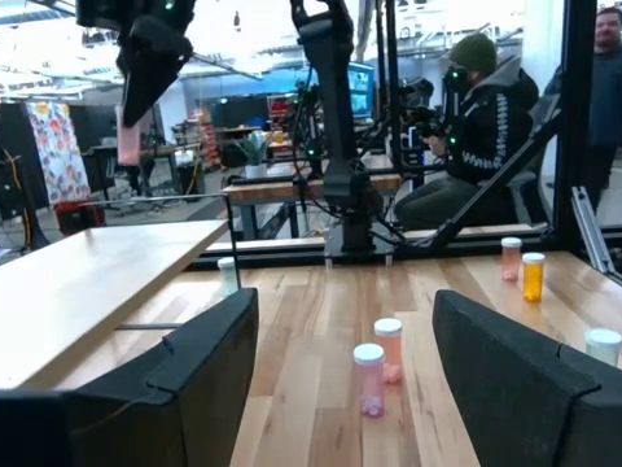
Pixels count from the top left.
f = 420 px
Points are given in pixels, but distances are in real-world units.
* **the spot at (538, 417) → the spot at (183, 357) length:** 2 in
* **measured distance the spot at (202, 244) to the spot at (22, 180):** 166 in
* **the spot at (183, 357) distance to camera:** 3 in
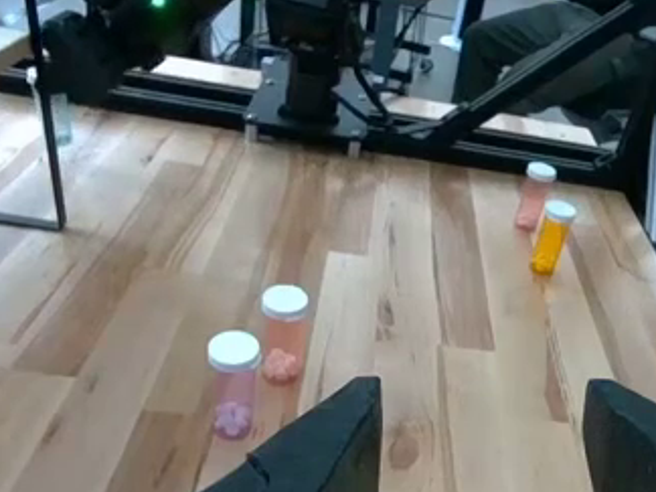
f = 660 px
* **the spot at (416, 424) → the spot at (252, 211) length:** 11 in
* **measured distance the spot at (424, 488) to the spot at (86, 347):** 9 in
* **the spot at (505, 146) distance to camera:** 29 in
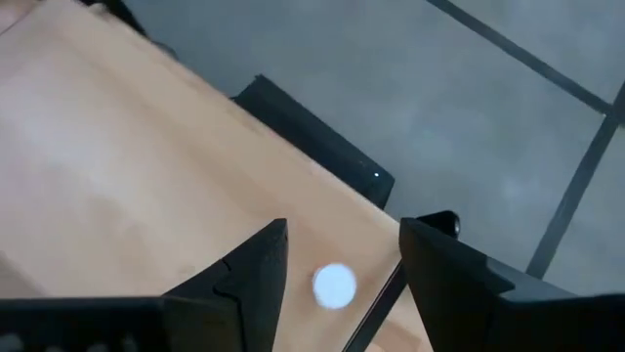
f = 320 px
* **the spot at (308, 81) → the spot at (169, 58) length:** 42 in
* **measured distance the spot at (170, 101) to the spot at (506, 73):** 62 in
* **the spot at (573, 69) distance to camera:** 60 in
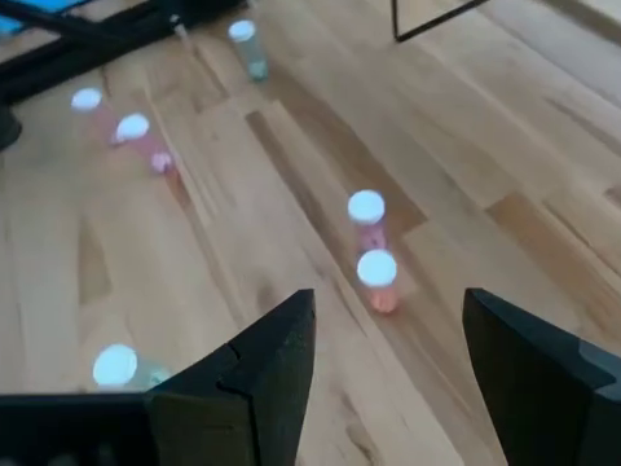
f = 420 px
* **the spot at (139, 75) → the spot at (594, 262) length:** 22 in
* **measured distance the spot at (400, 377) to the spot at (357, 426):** 2 in
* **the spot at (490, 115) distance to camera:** 16 in
